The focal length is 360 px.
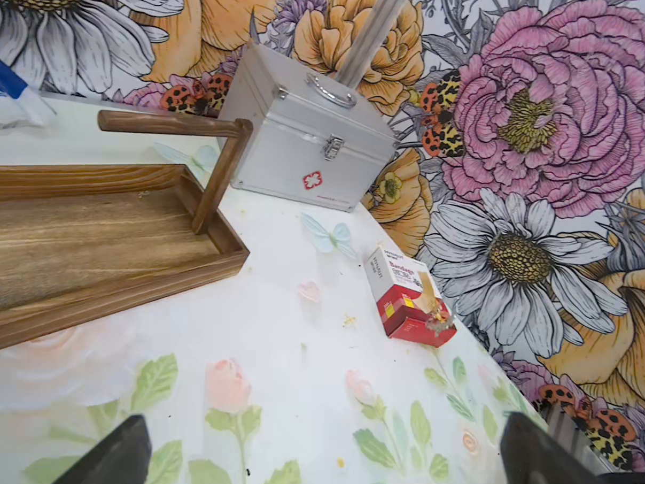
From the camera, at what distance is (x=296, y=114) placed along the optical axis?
0.507 metres

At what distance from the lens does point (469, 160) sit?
0.688 m

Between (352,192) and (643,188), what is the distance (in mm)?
451

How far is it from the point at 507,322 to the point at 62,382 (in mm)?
679

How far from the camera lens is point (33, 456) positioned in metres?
0.241

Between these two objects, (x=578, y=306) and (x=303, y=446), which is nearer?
(x=303, y=446)

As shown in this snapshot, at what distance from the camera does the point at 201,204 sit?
0.425 metres

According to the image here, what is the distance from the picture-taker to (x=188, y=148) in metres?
0.563

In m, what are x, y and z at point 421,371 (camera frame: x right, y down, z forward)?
(0.137, 0.168, 0.500)

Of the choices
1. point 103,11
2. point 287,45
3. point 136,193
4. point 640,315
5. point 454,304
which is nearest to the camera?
point 136,193

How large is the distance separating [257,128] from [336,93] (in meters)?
0.163

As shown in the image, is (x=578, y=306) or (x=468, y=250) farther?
(x=468, y=250)

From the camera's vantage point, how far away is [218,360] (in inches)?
13.96

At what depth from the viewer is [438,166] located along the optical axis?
730 millimetres

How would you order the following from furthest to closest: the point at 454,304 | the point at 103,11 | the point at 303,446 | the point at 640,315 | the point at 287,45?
the point at 454,304, the point at 287,45, the point at 640,315, the point at 103,11, the point at 303,446

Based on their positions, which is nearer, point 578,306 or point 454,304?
point 578,306

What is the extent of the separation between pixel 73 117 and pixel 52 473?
1.321 feet

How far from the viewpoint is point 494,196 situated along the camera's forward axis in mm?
669

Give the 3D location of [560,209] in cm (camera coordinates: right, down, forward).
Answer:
(40.6, -5.2, 60.3)

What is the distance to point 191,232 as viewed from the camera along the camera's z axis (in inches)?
17.53

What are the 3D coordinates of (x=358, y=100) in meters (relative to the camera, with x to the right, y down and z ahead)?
(0.066, -0.242, 0.650)

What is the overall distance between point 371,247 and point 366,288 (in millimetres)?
114

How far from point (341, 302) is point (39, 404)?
33.6cm
